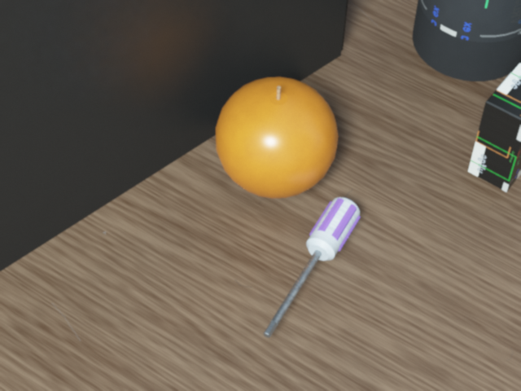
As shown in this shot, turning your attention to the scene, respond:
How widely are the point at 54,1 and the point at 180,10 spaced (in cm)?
10.1

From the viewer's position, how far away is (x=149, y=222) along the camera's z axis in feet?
2.503

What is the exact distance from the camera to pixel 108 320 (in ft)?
2.343

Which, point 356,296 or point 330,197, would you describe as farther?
point 330,197

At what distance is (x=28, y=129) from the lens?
0.668m

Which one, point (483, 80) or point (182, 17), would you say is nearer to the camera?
point (182, 17)

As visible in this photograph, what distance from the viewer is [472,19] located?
0.806 metres

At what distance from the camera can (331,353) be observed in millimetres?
703

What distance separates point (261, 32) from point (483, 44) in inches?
6.54

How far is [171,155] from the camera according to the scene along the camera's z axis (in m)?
0.790

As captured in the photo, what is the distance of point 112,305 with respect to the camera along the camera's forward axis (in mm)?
721

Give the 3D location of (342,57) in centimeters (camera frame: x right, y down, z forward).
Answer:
(6.2, -10.4, 86.5)

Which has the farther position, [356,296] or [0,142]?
[356,296]

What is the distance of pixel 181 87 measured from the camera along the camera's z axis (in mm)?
749

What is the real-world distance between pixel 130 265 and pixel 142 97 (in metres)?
0.109

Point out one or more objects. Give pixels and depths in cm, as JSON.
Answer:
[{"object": "screwdriver", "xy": [321, 246], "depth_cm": 73.1}]

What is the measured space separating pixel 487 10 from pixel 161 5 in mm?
246

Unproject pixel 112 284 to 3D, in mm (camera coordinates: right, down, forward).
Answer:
(-94, 57, 731)
